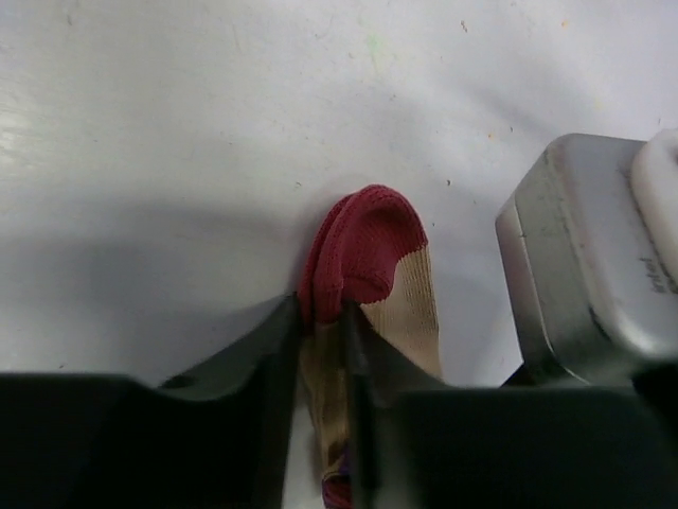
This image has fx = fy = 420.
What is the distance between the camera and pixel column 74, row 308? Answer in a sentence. Relative to the camera, pixel column 74, row 308 sits at a depth of 0.111 m.
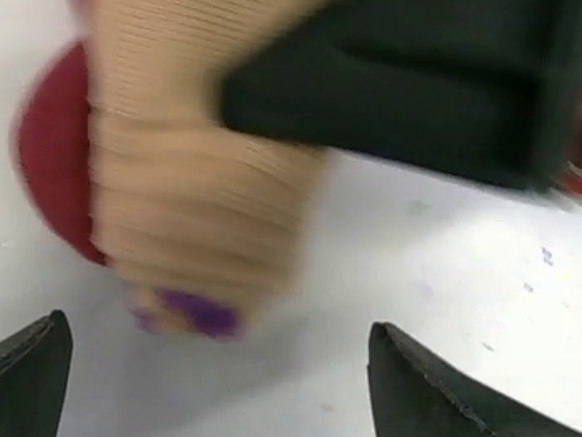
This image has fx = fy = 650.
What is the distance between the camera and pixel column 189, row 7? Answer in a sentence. Relative to the camera, pixel column 189, row 7 sits at a depth of 0.151 m.
